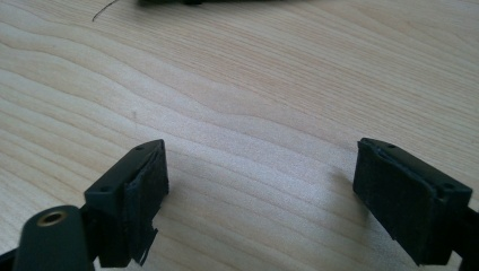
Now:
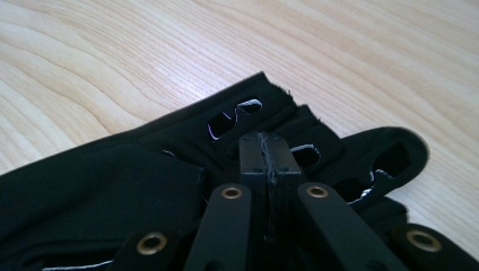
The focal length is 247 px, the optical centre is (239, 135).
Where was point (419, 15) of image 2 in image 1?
out of view
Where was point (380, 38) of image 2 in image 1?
out of view
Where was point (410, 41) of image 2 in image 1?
out of view
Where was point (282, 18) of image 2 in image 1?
out of view
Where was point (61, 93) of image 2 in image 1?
out of view
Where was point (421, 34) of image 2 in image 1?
out of view
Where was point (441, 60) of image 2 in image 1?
out of view
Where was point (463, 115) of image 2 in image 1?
out of view
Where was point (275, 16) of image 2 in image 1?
out of view
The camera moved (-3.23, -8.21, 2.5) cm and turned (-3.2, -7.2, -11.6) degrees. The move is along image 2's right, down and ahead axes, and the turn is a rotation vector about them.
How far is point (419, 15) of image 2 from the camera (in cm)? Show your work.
Same point in image 1: out of view, so can't triangulate
Depth by eye ≈ 16.4 cm
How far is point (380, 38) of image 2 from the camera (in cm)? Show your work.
Same point in image 1: out of view, so can't triangulate
Depth by eye ≈ 15.6 cm
